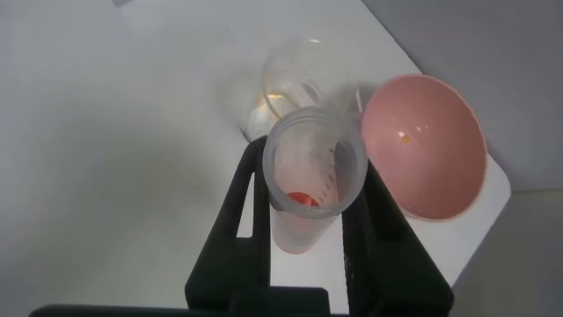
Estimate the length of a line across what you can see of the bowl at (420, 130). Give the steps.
Actual size ≈ 14.9 cm
Edges: (387, 81), (466, 209)
Apparent size = √((466 − 387)² + (209 − 81)²) = 150 px
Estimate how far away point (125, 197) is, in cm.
26.7
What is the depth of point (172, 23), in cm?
31.0
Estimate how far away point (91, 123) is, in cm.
27.0
